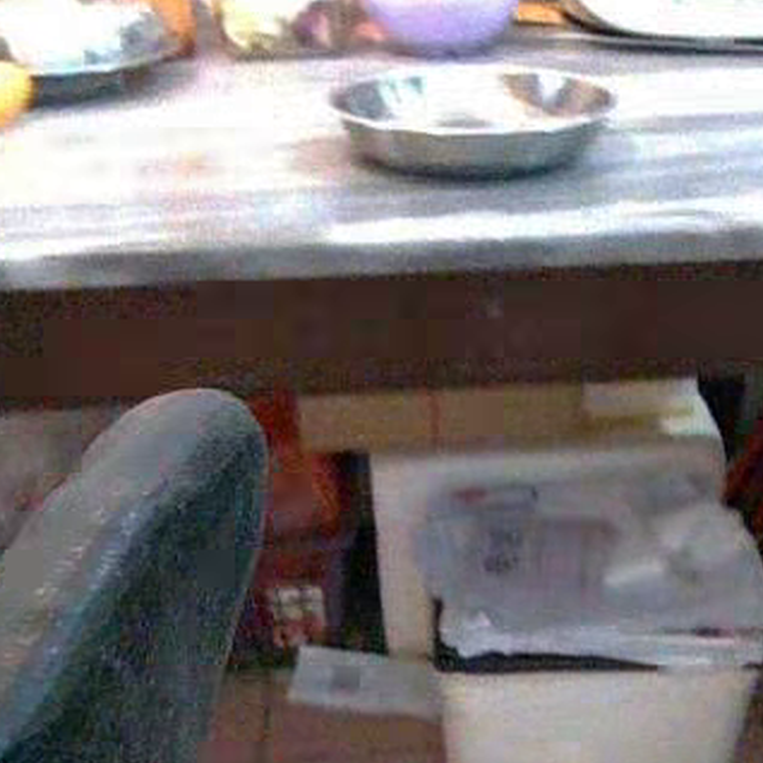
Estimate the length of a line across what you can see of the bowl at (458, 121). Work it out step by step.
Real size ≈ 13.0 cm
Endpoints: (344, 121), (605, 121)
Size in pixels = 605 - 344 = 261 px
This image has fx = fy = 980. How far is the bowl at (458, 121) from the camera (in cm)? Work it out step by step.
Distance from the camera = focal length * real size / size in pixels = 980 * 13.0 / 261 = 48.8 cm
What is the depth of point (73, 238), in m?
0.421
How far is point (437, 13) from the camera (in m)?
0.746
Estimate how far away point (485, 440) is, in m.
1.042
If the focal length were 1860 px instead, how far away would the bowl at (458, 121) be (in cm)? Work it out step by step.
Distance from the camera = focal length * real size / size in pixels = 1860 * 13.0 / 261 = 92.6 cm
